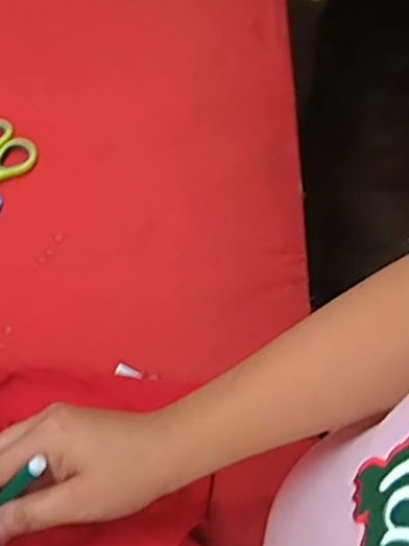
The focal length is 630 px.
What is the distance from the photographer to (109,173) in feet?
2.21

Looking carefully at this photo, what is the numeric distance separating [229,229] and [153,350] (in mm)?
153

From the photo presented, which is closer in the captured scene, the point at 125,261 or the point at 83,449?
the point at 83,449

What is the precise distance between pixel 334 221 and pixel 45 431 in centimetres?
139.2

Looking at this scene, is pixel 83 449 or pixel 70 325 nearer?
pixel 83 449

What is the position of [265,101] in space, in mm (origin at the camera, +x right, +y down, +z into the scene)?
(70, -199, 734)

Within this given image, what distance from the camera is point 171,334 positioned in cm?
61.4

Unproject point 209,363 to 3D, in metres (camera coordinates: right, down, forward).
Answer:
(0.003, 0.086, 0.612)

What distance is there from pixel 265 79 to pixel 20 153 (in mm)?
304

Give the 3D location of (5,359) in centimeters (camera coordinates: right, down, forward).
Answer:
(-18.2, 7.9, 57.0)

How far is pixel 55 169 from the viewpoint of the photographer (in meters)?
0.66

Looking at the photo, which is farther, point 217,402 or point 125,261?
point 125,261

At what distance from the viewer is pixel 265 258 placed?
66.4cm

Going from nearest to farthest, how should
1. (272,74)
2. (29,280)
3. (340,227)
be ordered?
(29,280) < (272,74) < (340,227)

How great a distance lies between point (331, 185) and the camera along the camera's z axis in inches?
66.50

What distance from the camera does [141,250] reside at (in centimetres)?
63.9

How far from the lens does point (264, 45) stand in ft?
2.56

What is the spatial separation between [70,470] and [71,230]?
0.30 m

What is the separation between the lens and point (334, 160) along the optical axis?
5.537 feet

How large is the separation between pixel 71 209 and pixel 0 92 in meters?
0.17

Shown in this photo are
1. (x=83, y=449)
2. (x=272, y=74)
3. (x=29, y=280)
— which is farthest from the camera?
(x=272, y=74)

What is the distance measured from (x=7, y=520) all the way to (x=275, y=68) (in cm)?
58.3

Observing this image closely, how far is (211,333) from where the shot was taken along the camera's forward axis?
24.54 inches
